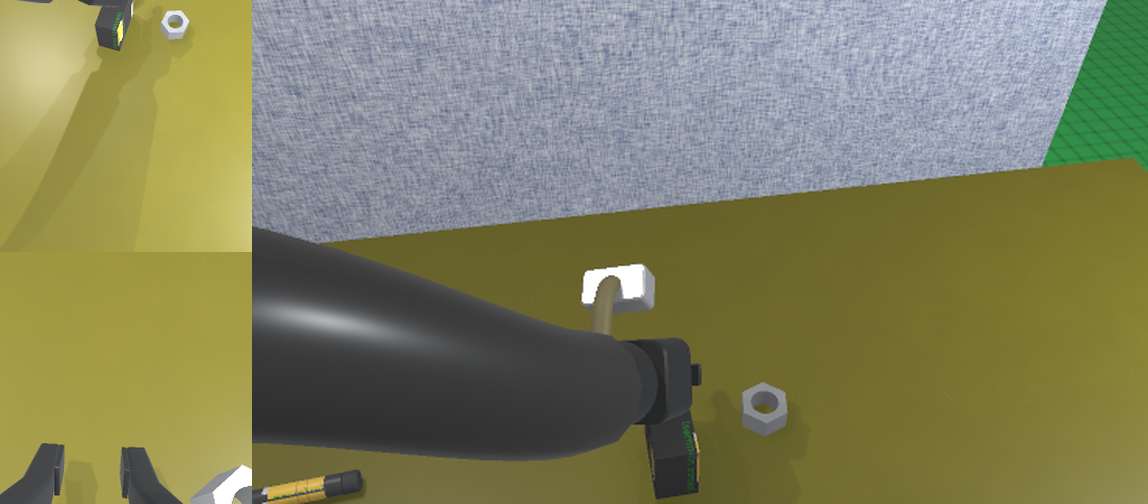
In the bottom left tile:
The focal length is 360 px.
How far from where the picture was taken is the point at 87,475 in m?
0.16

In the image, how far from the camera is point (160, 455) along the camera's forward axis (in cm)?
18.0

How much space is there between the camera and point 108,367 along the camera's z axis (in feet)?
0.63

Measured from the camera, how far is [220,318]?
0.786 ft

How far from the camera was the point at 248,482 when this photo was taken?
16.6cm

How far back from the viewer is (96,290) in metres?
0.21
